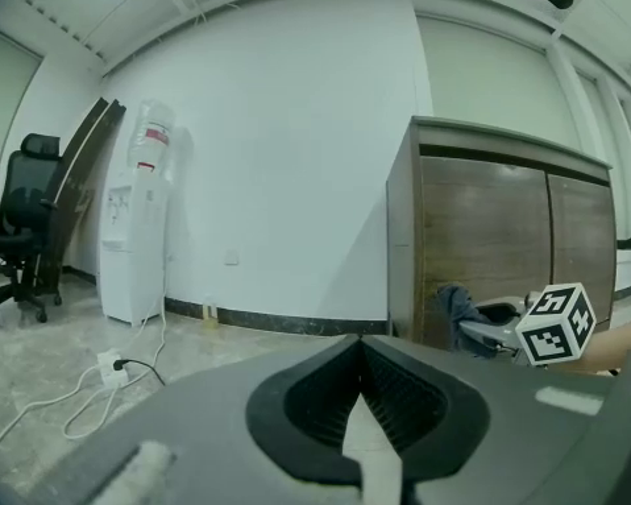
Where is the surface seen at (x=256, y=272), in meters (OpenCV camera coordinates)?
(-0.300, 0.100, 1.007)

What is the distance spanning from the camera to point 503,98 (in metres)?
0.762

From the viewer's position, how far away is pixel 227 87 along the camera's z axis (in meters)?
1.027

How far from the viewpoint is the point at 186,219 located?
1088 millimetres

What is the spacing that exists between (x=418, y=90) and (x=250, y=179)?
1044 millimetres

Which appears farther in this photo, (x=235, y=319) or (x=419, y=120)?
(x=235, y=319)

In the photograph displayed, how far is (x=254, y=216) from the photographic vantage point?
99.7 cm

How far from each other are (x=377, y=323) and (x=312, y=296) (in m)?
0.337

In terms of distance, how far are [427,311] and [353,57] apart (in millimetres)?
1383

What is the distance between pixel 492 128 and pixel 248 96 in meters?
1.260

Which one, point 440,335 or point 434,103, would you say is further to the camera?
point 434,103

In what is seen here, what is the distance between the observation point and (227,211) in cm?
103.0

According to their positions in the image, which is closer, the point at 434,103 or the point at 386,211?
the point at 386,211

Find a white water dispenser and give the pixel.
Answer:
[144,224]

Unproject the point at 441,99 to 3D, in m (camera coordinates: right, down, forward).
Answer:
(0.760, -0.973, 0.879)

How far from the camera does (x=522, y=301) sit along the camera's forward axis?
20.5 cm

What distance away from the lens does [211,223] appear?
3.452 ft

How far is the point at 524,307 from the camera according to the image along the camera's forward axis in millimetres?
189
